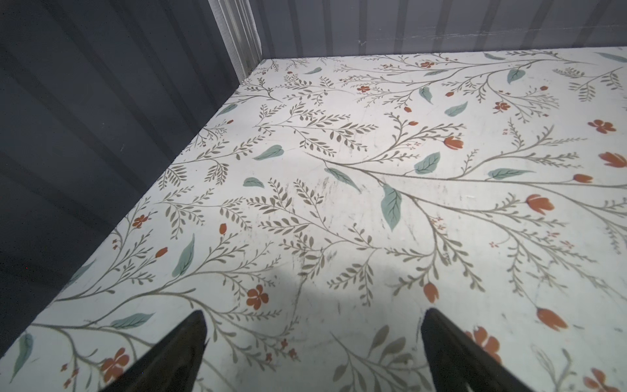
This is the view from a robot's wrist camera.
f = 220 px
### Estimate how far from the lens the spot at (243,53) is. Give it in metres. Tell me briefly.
About 0.399 meters from the camera.

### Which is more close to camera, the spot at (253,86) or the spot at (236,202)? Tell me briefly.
It's the spot at (236,202).

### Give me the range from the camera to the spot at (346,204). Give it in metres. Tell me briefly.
0.177 meters.

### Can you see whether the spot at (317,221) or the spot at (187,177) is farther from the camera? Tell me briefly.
The spot at (187,177) is the farther one.

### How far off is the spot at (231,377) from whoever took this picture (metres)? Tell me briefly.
The depth is 0.121 meters.

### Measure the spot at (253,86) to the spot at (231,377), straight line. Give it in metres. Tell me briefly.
About 0.325 meters.

